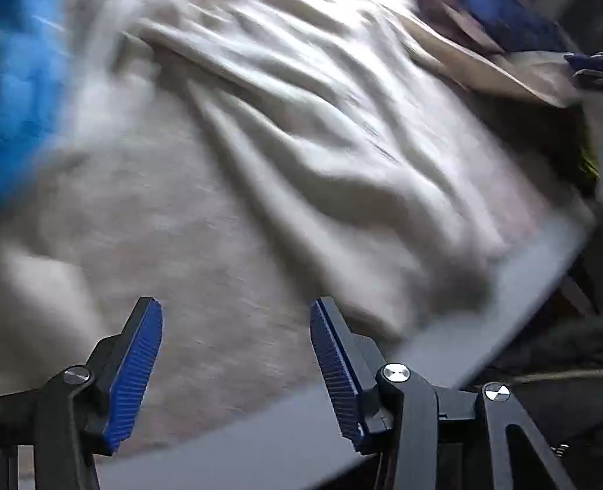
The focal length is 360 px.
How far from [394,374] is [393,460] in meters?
0.03

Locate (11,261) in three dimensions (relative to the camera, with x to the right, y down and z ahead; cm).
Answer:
(-20.5, 1.8, 19.4)

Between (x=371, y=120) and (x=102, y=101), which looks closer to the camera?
(x=102, y=101)

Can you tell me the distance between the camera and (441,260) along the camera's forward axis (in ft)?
1.06

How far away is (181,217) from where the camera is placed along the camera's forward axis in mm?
253

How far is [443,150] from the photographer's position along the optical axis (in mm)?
385

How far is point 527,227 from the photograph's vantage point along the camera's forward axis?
1.313ft

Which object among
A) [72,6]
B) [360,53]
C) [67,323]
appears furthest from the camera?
[360,53]

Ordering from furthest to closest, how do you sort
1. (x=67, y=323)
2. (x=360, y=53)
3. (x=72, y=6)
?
(x=360, y=53), (x=72, y=6), (x=67, y=323)

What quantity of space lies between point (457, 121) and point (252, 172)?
11.67 inches

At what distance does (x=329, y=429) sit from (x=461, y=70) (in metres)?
0.48

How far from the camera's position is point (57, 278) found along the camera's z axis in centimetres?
20.5

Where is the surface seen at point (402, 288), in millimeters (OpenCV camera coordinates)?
(89, 39, 303)

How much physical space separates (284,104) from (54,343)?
0.908 ft

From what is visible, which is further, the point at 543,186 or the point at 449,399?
the point at 543,186

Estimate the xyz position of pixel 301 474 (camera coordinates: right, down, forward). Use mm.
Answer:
(8, 169, 225)

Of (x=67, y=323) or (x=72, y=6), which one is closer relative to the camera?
(x=67, y=323)

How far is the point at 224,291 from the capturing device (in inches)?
9.77

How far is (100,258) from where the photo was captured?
222 mm

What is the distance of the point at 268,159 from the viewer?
0.29 meters

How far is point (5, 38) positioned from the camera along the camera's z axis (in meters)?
0.17

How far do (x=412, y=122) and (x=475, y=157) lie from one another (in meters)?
0.10

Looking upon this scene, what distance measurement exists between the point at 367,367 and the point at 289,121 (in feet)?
0.88
